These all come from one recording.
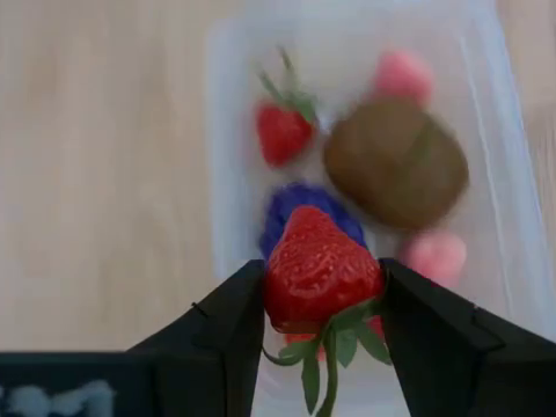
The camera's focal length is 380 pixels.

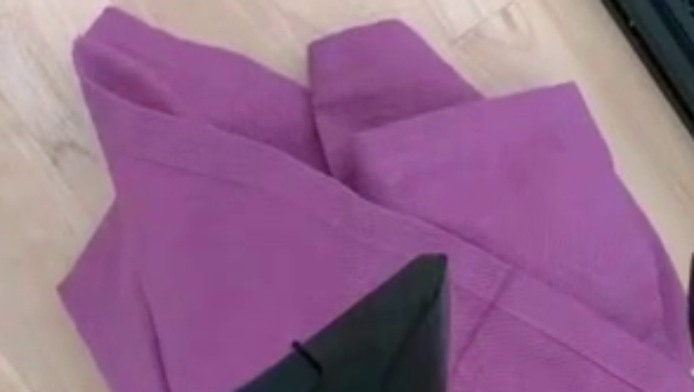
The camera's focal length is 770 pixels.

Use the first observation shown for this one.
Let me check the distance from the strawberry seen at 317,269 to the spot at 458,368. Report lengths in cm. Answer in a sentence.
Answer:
The real-world distance between the strawberry seen at 317,269 and the spot at 458,368 is approximately 3.6 centimeters.
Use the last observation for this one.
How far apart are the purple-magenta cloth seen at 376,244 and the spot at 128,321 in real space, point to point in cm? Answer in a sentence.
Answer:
The real-world distance between the purple-magenta cloth seen at 376,244 and the spot at 128,321 is approximately 7.9 centimeters.
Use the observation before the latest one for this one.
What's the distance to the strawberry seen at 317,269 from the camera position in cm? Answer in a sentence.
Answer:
Relative to the camera, the strawberry seen at 317,269 sits at a depth of 8.9 centimeters.
